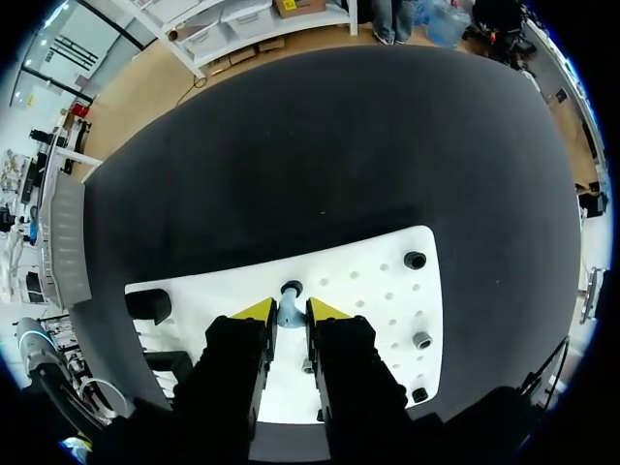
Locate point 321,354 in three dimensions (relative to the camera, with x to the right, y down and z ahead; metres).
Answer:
(0.008, 0.047, 0.064)

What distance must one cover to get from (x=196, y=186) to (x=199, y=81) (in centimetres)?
154.9

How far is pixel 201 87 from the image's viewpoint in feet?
3.596

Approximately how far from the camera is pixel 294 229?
14.0 cm

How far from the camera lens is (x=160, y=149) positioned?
173 mm

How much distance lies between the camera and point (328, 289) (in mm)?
127

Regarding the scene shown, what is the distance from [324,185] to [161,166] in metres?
0.165

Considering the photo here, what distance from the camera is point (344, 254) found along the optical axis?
0.414 ft

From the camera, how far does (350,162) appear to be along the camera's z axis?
0.442 feet

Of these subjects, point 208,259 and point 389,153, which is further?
point 208,259

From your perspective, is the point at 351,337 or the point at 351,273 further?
the point at 351,273

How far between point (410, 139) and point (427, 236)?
7.2 cm

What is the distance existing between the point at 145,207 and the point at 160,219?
1.20 inches

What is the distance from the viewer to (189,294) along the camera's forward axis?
146mm

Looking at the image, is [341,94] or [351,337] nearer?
[351,337]

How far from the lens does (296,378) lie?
0.126 meters

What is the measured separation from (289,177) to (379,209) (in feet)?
0.217

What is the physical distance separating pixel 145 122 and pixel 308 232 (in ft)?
6.194

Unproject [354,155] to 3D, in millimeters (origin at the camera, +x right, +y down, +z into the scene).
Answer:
(39, -50, 135)

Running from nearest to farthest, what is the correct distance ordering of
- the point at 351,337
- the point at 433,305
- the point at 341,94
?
the point at 351,337 < the point at 433,305 < the point at 341,94

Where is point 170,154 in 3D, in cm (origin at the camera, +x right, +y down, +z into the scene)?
(-12.9, -7.3, 16.9)

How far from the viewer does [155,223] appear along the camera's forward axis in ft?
0.548

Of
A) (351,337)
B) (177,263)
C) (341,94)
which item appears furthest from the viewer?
(177,263)
